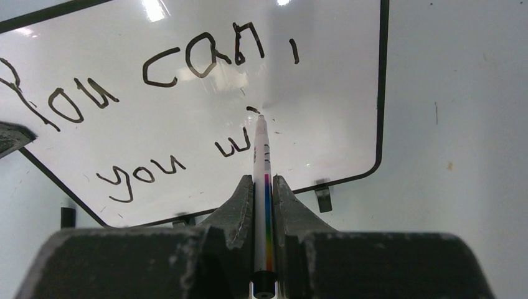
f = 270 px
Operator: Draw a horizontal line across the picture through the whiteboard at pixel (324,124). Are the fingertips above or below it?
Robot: below
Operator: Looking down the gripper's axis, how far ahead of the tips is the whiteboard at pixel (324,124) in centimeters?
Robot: about 7.9cm
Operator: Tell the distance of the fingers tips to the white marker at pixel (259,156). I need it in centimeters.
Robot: about 1.5cm
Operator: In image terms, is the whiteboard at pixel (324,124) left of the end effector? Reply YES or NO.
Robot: NO
